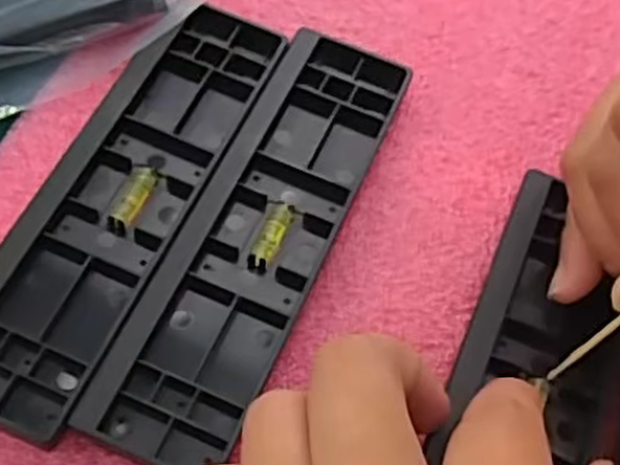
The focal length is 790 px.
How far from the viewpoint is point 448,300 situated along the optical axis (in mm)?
243

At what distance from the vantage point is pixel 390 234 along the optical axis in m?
0.253

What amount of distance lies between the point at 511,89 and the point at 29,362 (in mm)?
191

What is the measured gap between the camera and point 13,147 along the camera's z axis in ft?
0.816

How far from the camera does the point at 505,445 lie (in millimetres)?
156

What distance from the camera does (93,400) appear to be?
200 millimetres

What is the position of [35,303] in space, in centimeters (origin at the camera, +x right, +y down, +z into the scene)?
(-7.6, 2.0, 21.4)

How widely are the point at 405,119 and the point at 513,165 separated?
0.129 feet

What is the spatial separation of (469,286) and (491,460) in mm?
101

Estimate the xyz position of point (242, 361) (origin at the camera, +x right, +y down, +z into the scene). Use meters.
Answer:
(-0.019, 0.037, 0.219)

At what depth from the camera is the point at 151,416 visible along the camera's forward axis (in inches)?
7.93

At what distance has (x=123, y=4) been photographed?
0.273 m

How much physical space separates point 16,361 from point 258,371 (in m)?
0.066

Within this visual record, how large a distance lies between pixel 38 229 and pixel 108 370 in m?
0.049

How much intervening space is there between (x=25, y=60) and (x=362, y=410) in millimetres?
177

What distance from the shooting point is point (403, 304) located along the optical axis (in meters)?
0.240

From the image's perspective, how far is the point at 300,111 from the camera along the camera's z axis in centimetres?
27.6

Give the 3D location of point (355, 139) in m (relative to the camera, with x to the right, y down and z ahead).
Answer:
(0.015, -0.030, 0.272)
